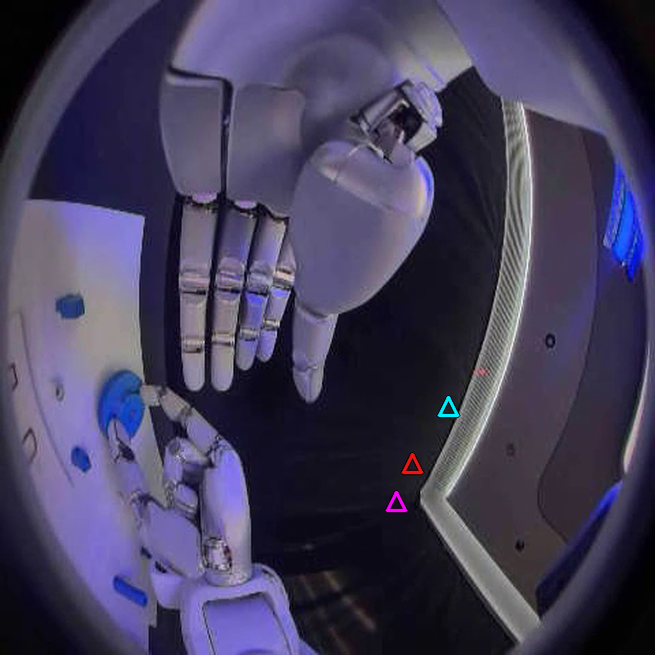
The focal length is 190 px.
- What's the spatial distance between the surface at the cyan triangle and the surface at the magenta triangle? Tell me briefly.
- ~751 millimetres
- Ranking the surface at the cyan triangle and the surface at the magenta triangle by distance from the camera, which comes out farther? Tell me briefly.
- The surface at the magenta triangle, I'd say.
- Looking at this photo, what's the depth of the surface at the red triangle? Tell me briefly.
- Approximately 1031 millimetres.
